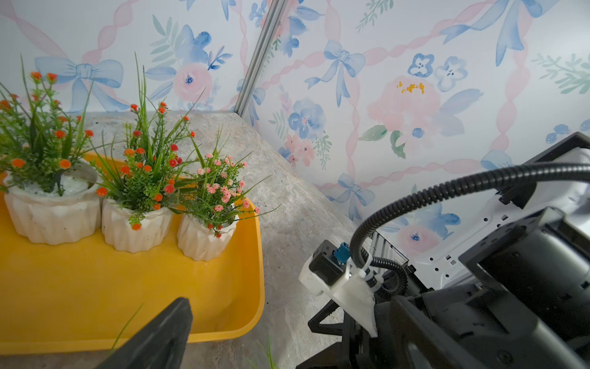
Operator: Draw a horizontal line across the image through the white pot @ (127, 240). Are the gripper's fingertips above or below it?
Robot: Below.
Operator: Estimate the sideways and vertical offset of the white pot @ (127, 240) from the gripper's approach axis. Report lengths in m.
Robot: Left by 0.235 m, down by 0.109 m.
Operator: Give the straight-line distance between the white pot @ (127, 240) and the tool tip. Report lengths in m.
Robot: 0.311 m.
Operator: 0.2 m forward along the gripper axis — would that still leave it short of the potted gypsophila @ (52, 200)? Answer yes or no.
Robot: No.
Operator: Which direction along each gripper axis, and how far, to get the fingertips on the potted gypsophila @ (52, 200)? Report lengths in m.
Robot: Left by 0.280 m, down by 0.033 m, forward by 0.147 m.
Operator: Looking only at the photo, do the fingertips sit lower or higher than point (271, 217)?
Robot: Lower.
